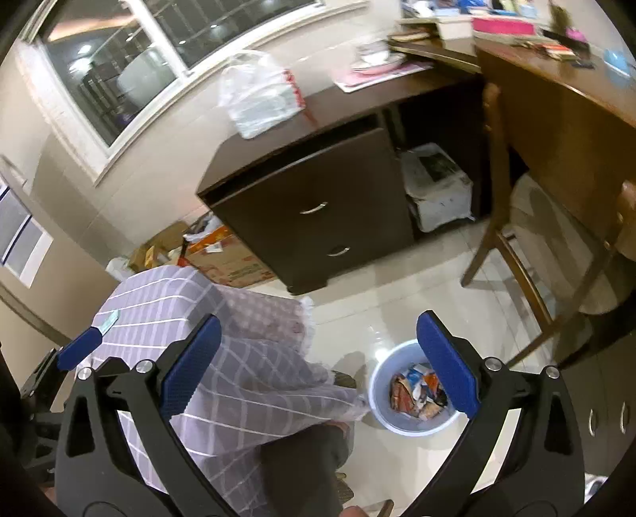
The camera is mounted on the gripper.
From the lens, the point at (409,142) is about 101 cm away.
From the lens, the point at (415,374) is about 63 cm away.
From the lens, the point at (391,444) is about 58 cm away.
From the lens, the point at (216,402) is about 20 cm away.
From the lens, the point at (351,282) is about 103 cm away.
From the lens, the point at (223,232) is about 105 cm away.
